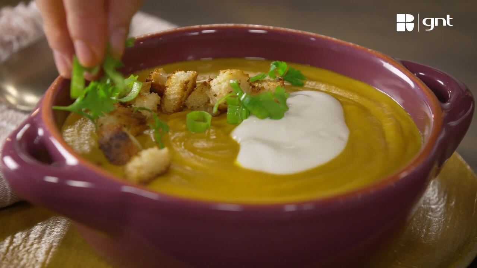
camera depth of the sliced green onion near (76, 79)	28.0 cm
depth of the dollop of sour cream near (294, 135)	28.7 cm
camera-to-green herb garnish near (100, 88) distance	29.5 cm
camera-to-crouton near (125, 120) distance	28.8 cm
measured depth of the point at (250, 152)	27.8 cm
less depth (the point at (183, 96) vs the point at (76, 188))	the point at (76, 188)
the point at (325, 170) camera depth	27.0 cm
est. distance the sliced green onion near (76, 79) to the crouton near (125, 120)	2.4 cm
